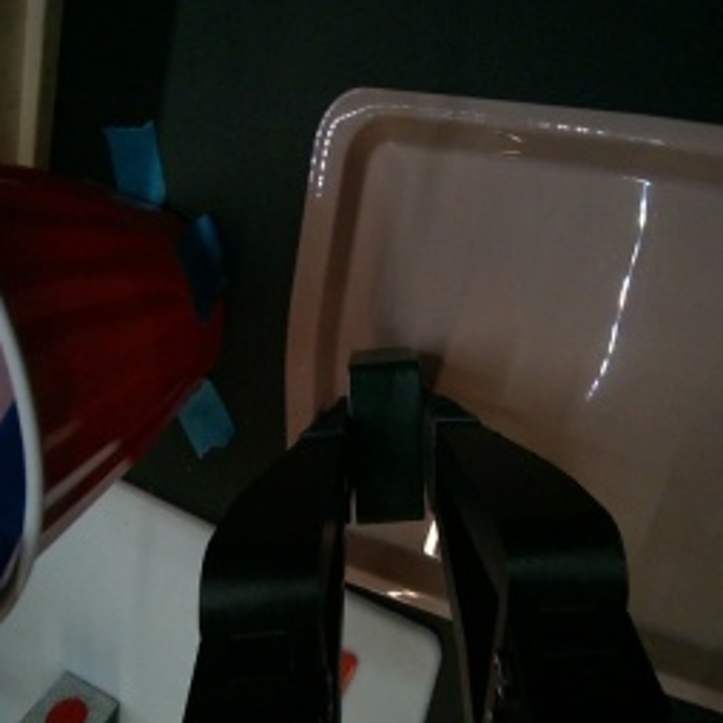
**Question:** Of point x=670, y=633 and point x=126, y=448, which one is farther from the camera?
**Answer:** point x=670, y=633

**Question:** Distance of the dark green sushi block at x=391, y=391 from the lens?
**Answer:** 128 mm

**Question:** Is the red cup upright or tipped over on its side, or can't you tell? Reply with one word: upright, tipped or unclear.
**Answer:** upright

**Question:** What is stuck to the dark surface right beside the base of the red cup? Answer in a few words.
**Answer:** Pieces of blue tape

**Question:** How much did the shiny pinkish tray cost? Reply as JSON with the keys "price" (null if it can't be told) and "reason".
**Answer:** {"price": null, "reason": "The photo doesn't show what the tray cost."}

